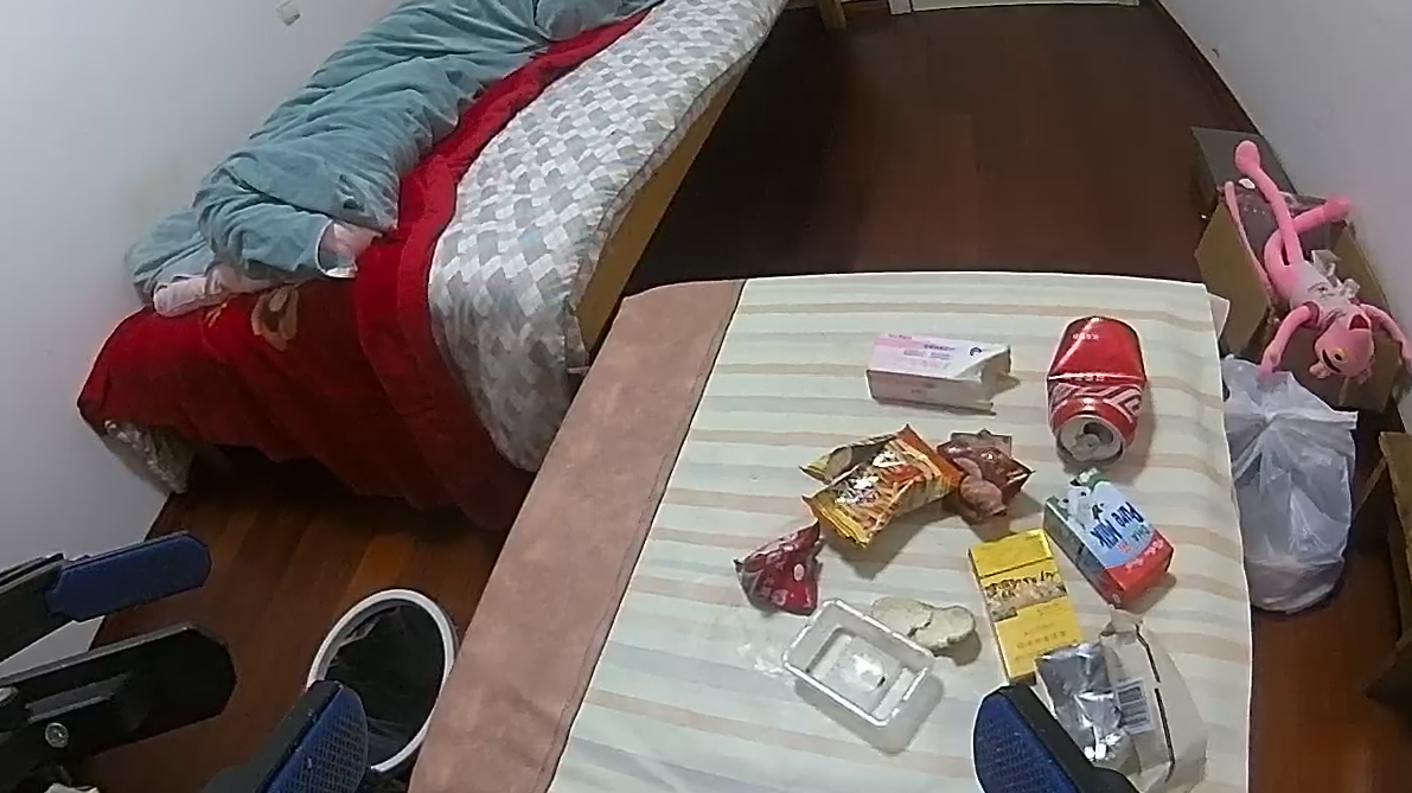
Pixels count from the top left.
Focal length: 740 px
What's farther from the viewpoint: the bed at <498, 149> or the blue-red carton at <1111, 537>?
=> It's the bed.
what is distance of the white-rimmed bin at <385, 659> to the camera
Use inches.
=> 37.4 inches from the camera.
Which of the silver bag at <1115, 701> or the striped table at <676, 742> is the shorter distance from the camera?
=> Pretty sure it's the silver bag.
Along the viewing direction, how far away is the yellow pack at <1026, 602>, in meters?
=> Somewhere near 0.436 meters.
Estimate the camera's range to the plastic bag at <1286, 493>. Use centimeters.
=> Roughly 71.3 centimeters from the viewpoint.
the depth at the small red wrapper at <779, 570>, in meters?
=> Its depth is about 0.513 meters.
